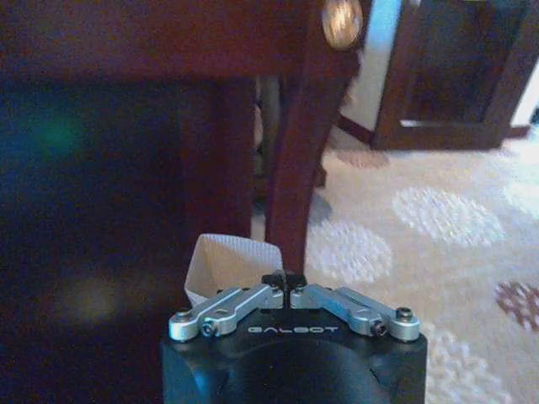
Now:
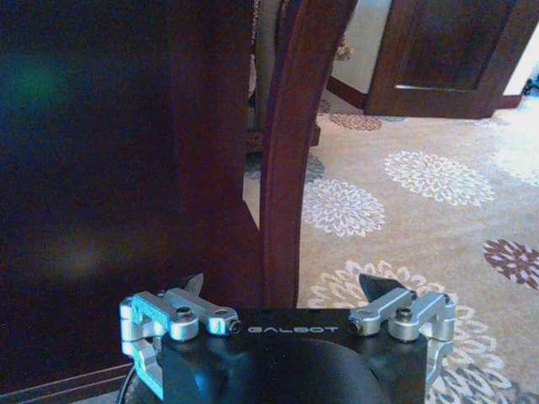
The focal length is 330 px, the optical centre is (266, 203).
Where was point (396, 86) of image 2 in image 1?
[402, 122]
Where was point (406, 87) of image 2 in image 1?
[412, 122]
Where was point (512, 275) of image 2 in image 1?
[526, 322]
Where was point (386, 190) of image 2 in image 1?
[394, 231]
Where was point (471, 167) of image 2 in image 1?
[480, 203]
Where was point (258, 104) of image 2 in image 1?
[264, 152]
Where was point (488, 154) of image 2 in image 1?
[497, 188]
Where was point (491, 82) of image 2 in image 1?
[497, 114]
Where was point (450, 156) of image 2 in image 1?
[458, 192]
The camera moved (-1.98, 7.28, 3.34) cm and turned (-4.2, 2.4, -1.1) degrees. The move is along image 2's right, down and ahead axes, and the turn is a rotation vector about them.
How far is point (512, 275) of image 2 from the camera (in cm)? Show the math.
Match in image 1: (526, 322)
Lens distortion: small
Corrected for the turn = (526, 322) rotated by (4.2, -2.4, 1.1) degrees = (497, 297)
Shift in y = 297 - 275 = 22 px
Pixels from centre = 297 - 203 = 94 px
Depth = (focal length * move down - pixels from centre * move ahead) / shift = (330 * 7.28 - 94 * 3.34) / 22 = (2402.4 - 313.96) / 22 = 2088.44 / 22 = 94.9 cm
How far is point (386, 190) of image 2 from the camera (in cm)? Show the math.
Match in image 1: (394, 231)
Lens distortion: small
Corrected for the turn = (394, 231) rotated by (4.2, -2.4, 1.1) degrees = (378, 209)
Shift in y = 209 - 190 = 19 px
Pixels from centre = 209 - 203 = 6 px
Depth = (focal length * move down - pixels from centre * move ahead) / shift = (330 * 7.28 - 6 * 3.34) / 19 = (2402.4 - 20.04) / 19 = 2382.36 / 19 = 125.4 cm
